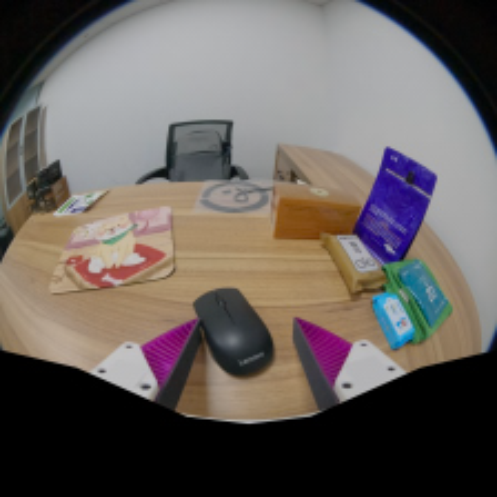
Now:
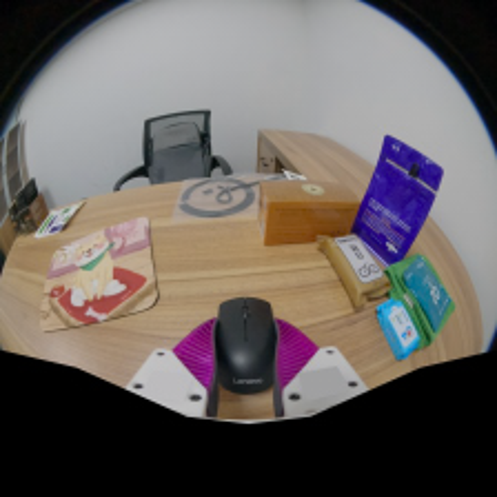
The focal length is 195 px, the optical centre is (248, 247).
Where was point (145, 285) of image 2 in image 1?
[163, 259]
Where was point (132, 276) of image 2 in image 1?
[151, 251]
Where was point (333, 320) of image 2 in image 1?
[331, 304]
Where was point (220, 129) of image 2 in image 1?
[241, 141]
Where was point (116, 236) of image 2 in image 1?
[140, 219]
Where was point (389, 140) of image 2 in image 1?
[388, 152]
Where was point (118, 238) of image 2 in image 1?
[142, 221]
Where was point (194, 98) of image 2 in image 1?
[217, 108]
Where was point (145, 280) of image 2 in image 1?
[164, 255]
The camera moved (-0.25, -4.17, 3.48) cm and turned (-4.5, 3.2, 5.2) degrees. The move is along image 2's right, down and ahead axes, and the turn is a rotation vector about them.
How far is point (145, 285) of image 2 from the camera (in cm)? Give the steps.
Same point in image 1: (163, 259)
Lens distortion: too large to triangulate
Depth by eye ≈ 23.0 cm
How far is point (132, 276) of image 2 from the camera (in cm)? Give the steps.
Same point in image 1: (151, 251)
Lens distortion: too large to triangulate
Depth by eye ≈ 23.9 cm
